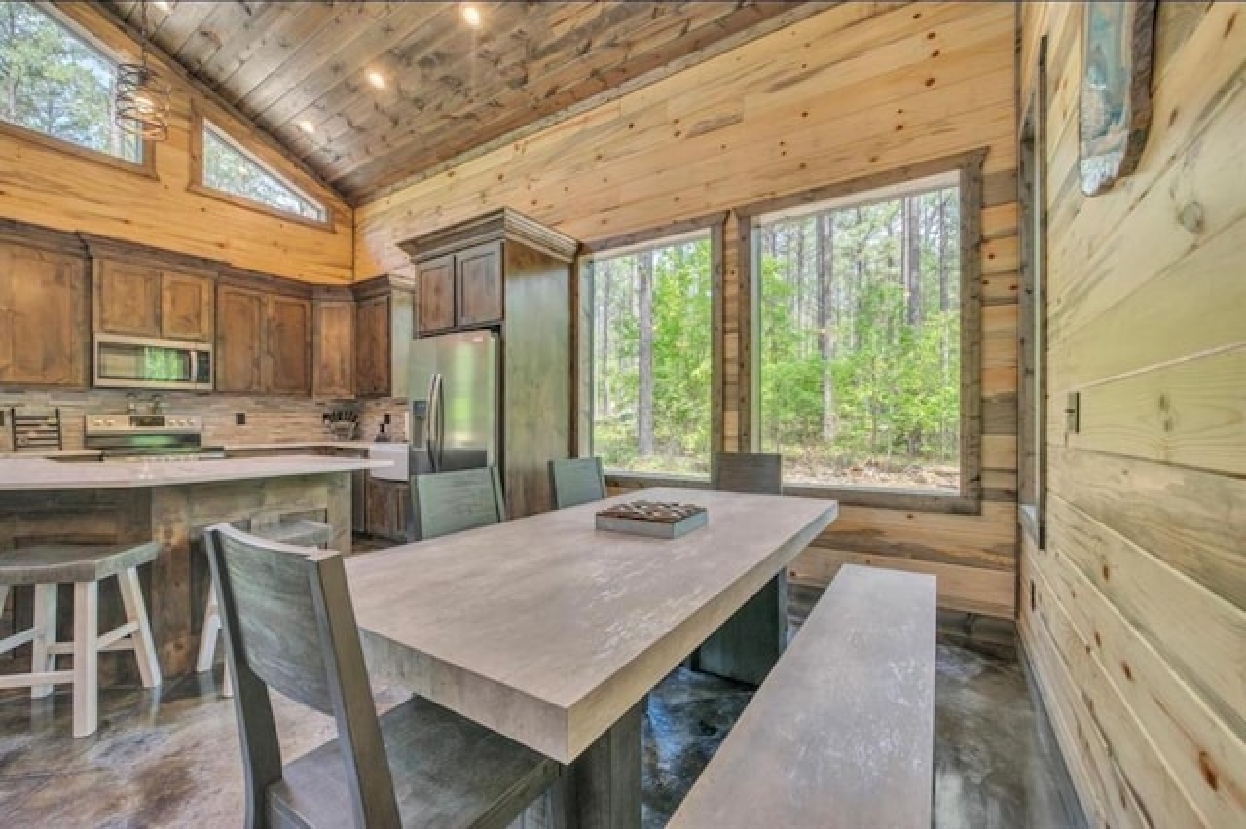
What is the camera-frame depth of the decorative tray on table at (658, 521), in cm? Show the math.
Edges: (595, 516), (707, 522)
Physical span across the line of sight ≈ 36.8 cm
Apparent span = √((707 − 595)² + (522 − 516)²) = 112 px
Focal length ≈ 540 px
Depth = focal length × physical span / apparent span = 540 × 36.8 / 112 = 177.4 cm
